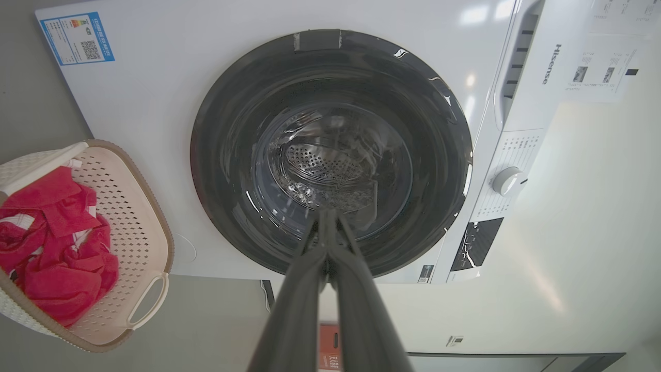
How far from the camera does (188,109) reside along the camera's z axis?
17.25 inches

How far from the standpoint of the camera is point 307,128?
488 mm

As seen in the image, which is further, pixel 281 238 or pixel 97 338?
pixel 281 238

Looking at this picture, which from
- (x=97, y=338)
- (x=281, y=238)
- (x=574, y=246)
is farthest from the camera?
(x=574, y=246)

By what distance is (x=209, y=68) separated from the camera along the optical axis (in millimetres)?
400

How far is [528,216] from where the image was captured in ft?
2.445

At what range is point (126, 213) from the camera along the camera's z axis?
1.641 feet

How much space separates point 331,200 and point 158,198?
0.386m

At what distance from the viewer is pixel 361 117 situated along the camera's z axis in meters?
0.450

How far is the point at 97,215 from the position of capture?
19.23 inches

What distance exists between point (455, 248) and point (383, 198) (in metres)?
0.228

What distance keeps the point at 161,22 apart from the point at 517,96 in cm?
56.1

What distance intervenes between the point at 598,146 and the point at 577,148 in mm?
84

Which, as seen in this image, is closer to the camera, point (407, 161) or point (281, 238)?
point (407, 161)

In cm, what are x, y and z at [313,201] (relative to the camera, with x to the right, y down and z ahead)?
(-4.5, 1.1, 59.0)

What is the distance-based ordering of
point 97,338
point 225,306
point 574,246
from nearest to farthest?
point 97,338
point 574,246
point 225,306

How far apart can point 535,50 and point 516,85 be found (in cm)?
5.1

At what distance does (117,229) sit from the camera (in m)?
0.519

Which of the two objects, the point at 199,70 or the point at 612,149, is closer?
the point at 199,70

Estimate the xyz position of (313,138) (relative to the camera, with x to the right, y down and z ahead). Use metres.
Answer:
(-0.038, -0.114, 0.503)

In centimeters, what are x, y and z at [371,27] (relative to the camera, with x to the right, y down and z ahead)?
(5.5, -24.3, 35.9)

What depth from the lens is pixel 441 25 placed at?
13.82 inches

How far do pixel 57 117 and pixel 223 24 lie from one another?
35.8cm
